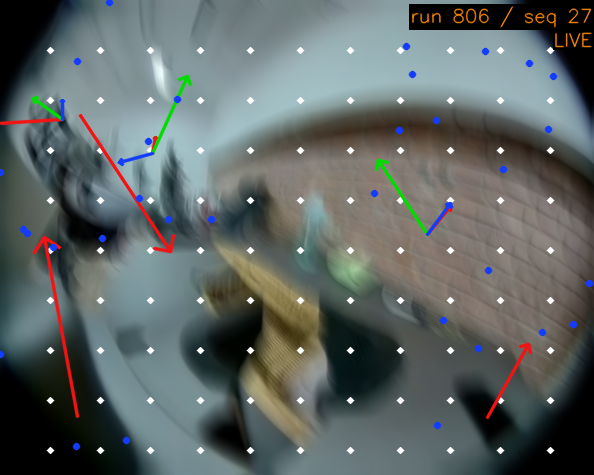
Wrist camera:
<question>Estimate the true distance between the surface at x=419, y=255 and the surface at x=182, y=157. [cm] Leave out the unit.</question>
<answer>488.6</answer>
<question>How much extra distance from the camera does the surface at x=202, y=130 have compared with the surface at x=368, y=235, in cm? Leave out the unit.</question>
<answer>238.7</answer>
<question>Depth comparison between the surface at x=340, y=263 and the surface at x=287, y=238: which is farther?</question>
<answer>surface at x=287, y=238</answer>
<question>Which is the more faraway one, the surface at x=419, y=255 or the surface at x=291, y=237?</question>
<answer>surface at x=291, y=237</answer>
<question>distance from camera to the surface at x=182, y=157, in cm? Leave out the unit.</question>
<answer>292.0</answer>
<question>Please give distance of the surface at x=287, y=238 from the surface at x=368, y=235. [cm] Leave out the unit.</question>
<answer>43.3</answer>
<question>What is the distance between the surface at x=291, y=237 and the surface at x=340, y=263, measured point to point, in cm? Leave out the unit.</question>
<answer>37.9</answer>
